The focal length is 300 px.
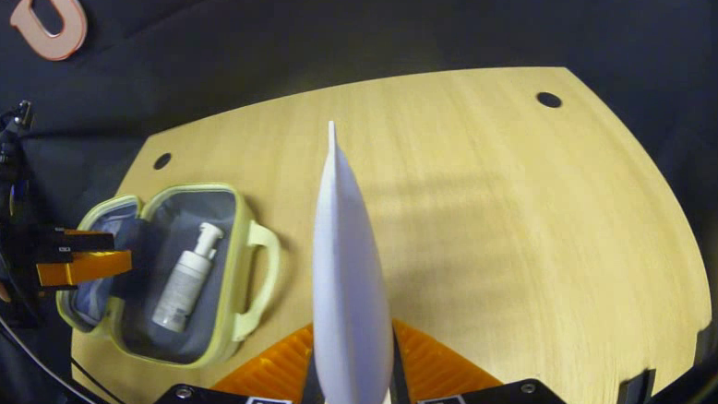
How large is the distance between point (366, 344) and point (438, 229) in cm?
29.3

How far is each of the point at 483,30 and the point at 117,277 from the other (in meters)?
0.777

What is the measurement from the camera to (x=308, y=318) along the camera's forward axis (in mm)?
331

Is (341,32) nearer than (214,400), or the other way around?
(214,400)

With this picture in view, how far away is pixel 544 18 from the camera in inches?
14.76

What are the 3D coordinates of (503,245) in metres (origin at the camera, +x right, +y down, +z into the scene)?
(0.178, 0.062, 0.331)

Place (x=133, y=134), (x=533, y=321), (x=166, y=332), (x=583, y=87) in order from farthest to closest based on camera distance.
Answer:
(x=133, y=134) → (x=583, y=87) → (x=166, y=332) → (x=533, y=321)

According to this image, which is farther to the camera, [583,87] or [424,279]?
[583,87]

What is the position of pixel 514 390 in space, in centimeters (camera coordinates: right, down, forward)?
(4.9, 6.7, 6.4)

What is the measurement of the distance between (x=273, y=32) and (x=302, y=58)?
8.4 centimetres

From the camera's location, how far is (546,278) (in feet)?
0.957

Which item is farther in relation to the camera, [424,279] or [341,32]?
[341,32]

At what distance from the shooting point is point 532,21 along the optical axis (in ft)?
1.271

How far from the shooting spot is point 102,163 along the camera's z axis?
554 millimetres

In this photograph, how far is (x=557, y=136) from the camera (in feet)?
1.341

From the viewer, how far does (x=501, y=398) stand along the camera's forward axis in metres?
0.063

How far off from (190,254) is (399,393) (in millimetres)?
379

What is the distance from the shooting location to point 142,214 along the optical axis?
401 mm

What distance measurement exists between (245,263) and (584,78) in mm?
816

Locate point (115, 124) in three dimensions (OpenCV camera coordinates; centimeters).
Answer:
(-57.9, -20.9, 50.6)

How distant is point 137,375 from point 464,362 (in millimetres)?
513

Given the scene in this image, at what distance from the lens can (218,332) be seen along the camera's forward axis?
26.9 cm

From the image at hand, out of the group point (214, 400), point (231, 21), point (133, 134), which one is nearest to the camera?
point (214, 400)
